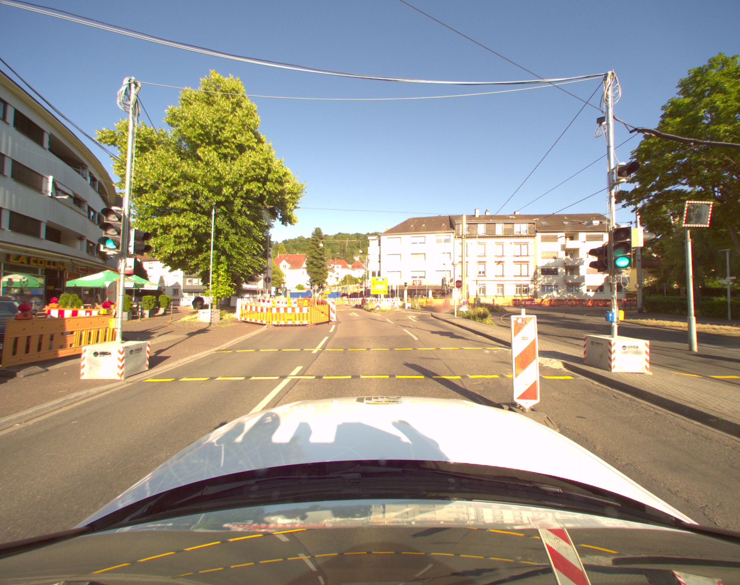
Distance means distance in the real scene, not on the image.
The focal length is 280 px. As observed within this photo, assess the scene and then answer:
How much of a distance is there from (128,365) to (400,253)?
147ft

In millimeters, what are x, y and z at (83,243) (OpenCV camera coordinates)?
(-21435, -3639, 21224)

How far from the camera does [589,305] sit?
38.1 metres

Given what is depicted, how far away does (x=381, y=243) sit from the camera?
162ft

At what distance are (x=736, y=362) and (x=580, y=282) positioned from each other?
149 ft

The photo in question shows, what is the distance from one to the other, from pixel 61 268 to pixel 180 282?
161 feet

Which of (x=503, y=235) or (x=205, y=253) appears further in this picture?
(x=503, y=235)

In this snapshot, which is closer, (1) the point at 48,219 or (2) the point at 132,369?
(2) the point at 132,369

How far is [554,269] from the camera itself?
44752 millimetres

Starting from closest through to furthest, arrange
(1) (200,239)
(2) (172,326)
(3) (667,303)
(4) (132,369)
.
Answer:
(4) (132,369) < (2) (172,326) < (1) (200,239) < (3) (667,303)

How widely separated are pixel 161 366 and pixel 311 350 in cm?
343

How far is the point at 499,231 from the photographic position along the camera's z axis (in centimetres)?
4574

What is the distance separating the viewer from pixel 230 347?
8.90 meters

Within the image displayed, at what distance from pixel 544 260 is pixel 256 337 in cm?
4799

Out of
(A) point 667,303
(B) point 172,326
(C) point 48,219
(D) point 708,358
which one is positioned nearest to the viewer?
(D) point 708,358

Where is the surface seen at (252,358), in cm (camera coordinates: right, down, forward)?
(-299, 166, 720)

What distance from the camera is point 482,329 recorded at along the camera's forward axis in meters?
11.5

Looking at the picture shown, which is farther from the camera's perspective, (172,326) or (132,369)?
(172,326)

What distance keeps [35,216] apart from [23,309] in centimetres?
1613

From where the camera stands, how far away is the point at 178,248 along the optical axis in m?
13.9

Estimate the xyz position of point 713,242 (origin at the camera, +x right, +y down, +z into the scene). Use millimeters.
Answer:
(15516, -2216, 12164)

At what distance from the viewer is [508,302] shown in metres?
39.4

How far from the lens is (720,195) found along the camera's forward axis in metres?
12.1
